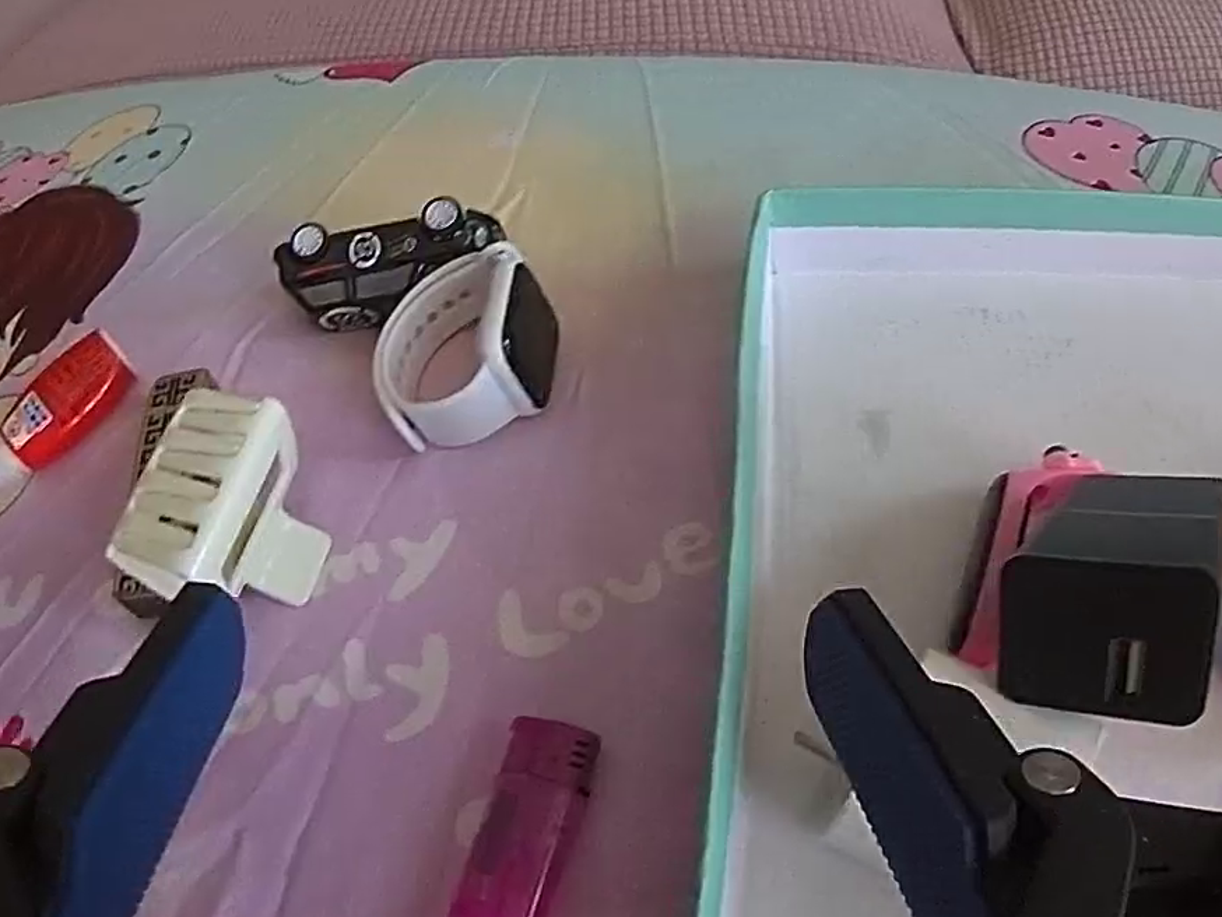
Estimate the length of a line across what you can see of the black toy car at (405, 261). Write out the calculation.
True size ≈ 6.6 cm
Opposite edges: (283, 286), (486, 246)
Apparent size = √((486 − 283)² + (286 − 246)²) = 207 px
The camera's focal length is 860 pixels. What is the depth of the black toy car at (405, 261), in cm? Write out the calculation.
Distance = focal length × true size / apparent size = 860 × 6.6 / 207 = 27.4 cm
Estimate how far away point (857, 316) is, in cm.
23.8
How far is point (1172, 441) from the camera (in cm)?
18.3
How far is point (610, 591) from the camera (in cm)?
20.2
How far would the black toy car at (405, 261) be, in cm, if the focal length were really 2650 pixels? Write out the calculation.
Distance = focal length × true size / apparent size = 2650 × 6.6 / 207 = 84.5 cm
